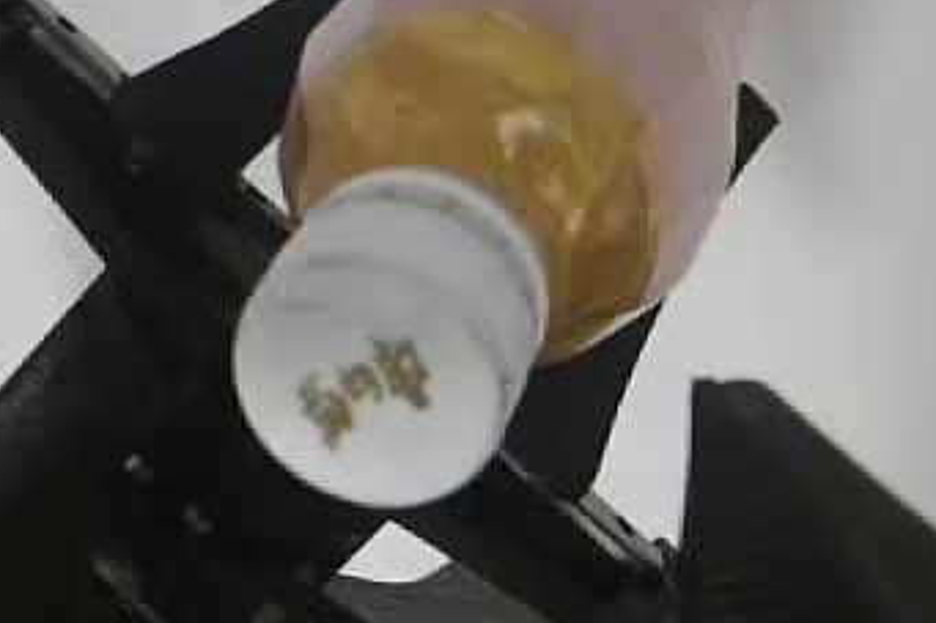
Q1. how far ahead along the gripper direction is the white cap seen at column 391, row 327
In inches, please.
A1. Around 1.3 in

